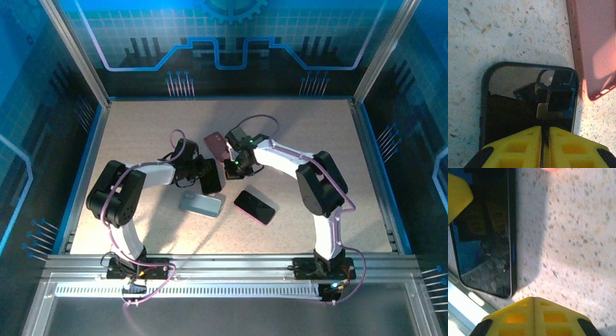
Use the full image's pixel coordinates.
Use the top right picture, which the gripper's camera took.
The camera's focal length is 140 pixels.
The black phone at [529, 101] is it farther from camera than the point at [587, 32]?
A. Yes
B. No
B.
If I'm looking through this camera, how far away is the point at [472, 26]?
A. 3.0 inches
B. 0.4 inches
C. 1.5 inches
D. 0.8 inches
A.
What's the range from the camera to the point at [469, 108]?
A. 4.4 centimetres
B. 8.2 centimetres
B.
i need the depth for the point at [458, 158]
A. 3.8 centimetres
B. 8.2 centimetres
B.
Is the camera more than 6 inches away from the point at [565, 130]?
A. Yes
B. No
B.
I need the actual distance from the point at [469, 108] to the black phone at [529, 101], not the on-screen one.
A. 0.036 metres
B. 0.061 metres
A.
